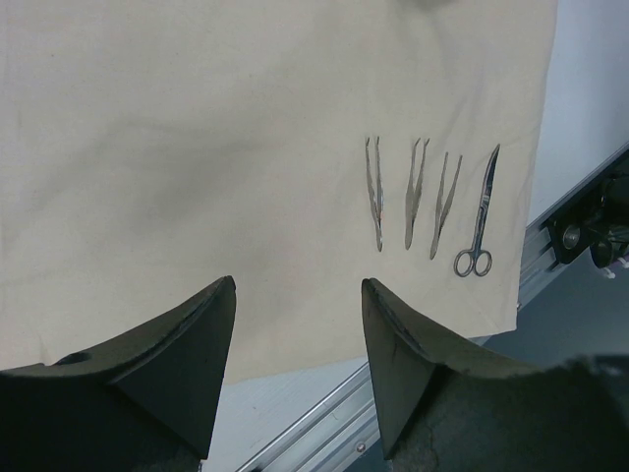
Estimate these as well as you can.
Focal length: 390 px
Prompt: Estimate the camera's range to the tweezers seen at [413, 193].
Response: 35.2 cm.

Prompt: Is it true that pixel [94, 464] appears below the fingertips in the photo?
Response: Yes.

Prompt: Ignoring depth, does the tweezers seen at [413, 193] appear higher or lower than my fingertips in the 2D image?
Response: Higher.

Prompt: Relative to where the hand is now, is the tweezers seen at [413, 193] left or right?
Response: Right.

